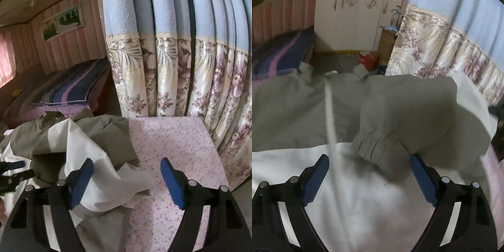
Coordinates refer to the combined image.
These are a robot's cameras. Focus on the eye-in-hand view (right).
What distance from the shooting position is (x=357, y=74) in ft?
0.821

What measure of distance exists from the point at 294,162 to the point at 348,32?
7.677ft

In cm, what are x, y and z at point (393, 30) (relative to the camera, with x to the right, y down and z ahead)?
(22.4, -121.0, 115.0)

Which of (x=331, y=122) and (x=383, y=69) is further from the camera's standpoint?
(x=383, y=69)

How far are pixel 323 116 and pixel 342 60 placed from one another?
197.4cm

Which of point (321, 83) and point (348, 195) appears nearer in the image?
point (348, 195)

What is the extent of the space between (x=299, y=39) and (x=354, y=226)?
1877 mm

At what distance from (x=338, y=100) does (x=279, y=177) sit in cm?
15.6

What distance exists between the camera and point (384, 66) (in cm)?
130.7

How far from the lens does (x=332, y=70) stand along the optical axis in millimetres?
1522

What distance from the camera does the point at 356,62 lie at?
1803 millimetres

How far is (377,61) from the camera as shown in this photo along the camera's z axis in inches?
65.38

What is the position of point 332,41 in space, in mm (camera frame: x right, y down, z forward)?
(-793, -1555, 1667)

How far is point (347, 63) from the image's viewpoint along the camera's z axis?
1728mm

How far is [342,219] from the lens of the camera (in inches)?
4.16

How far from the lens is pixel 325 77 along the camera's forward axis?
0.221m

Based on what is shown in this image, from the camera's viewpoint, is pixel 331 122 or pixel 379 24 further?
pixel 379 24
